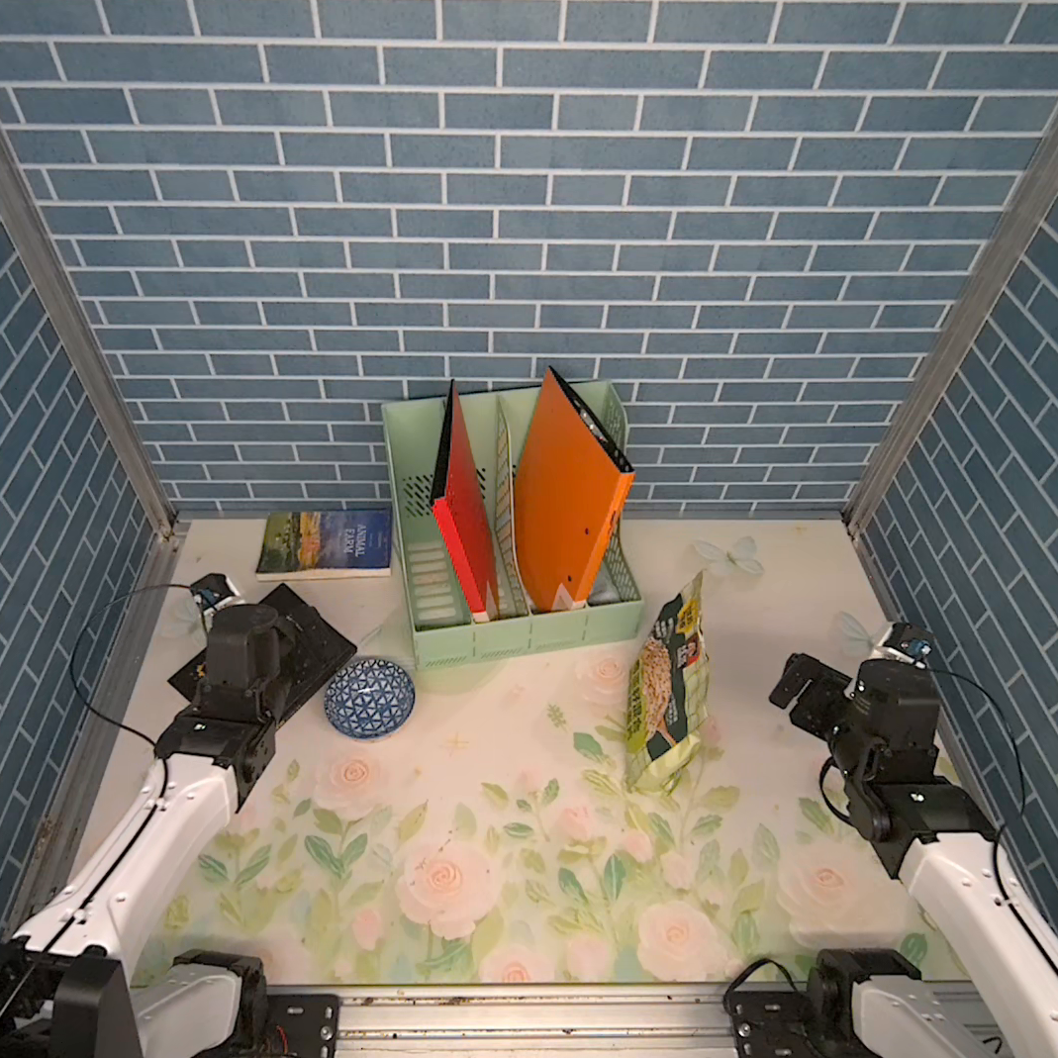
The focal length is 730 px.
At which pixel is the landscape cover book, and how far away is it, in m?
(296, 544), 1.180 m
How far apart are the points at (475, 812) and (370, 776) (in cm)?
14.2
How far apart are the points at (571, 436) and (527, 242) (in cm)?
24.9
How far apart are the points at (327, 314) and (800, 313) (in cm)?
64.2
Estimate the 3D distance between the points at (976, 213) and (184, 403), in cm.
108.7
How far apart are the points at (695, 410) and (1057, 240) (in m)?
0.452
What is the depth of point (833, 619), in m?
1.111
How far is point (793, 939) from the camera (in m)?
0.815
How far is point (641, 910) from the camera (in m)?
0.837
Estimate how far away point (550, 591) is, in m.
1.032
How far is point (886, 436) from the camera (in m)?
1.147
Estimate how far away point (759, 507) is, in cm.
126.9
